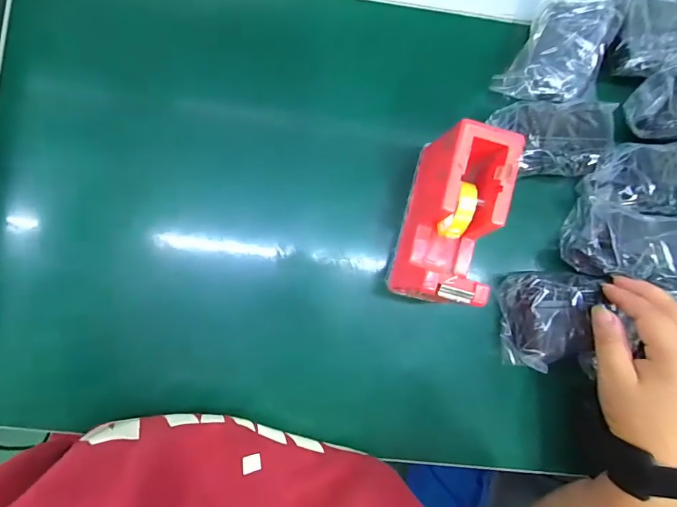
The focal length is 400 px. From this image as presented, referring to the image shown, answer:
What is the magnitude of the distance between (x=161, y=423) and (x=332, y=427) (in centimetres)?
15.1

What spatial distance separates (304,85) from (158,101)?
0.159 meters

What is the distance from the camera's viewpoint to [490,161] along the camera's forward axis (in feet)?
0.986

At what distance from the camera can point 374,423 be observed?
34.3cm

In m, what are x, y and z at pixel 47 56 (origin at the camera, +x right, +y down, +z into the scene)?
(-0.277, -0.187, 0.357)

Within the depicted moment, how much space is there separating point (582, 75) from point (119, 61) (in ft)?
1.416

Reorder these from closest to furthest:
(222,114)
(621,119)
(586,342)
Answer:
1. (586,342)
2. (621,119)
3. (222,114)

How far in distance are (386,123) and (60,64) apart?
0.317 m

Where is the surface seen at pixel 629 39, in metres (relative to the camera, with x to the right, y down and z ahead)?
(0.249, -0.185, 0.370)

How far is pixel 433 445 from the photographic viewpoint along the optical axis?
347mm

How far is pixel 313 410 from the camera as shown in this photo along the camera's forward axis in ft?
1.173

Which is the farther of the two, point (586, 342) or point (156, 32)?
point (156, 32)

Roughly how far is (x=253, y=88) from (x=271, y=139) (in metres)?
0.059

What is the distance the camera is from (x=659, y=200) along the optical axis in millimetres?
353

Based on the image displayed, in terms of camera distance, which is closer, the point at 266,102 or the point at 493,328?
the point at 493,328

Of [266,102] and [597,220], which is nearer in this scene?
[597,220]

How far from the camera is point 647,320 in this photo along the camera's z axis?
0.300m

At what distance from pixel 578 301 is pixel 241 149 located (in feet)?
1.168

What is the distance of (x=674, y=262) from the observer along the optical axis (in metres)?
0.356

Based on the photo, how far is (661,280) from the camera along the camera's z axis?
1.139 feet

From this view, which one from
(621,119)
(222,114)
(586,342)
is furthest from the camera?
(222,114)

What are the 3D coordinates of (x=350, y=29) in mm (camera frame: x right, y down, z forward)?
(10, -216, 388)

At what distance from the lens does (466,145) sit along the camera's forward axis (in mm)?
287
